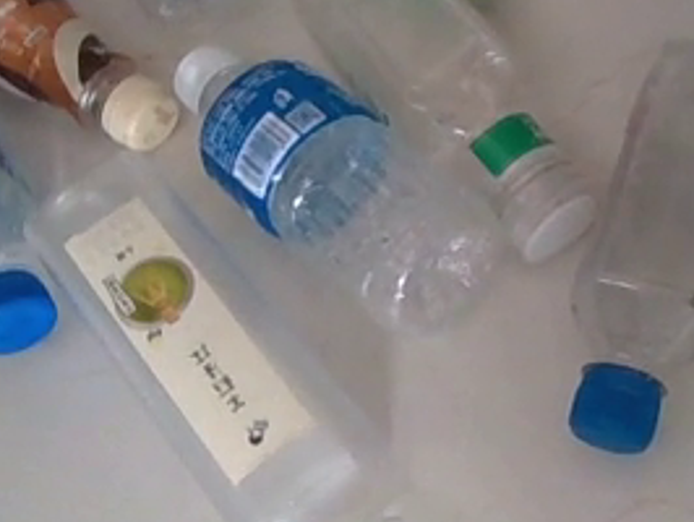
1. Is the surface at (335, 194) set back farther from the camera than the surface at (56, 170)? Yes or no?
no
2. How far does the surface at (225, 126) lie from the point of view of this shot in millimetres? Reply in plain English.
That's 417 millimeters.
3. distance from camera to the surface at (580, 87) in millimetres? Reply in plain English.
Somewhere near 456 millimeters.
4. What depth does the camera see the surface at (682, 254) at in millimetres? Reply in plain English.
Looks like 349 millimeters.
